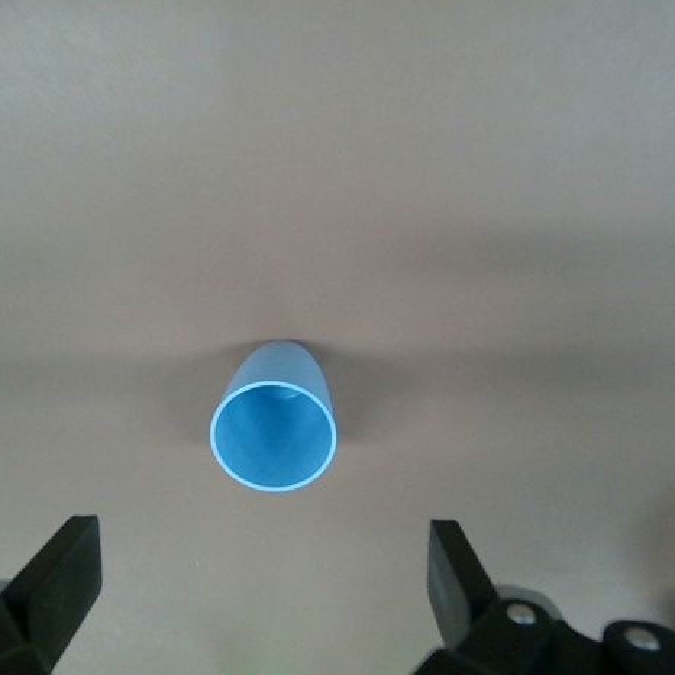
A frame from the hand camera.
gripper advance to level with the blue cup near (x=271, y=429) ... 245 millimetres
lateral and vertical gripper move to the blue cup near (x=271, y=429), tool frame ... left: 12 millimetres and down: 42 millimetres
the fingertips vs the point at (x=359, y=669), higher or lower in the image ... higher
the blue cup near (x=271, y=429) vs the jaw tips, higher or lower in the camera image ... higher
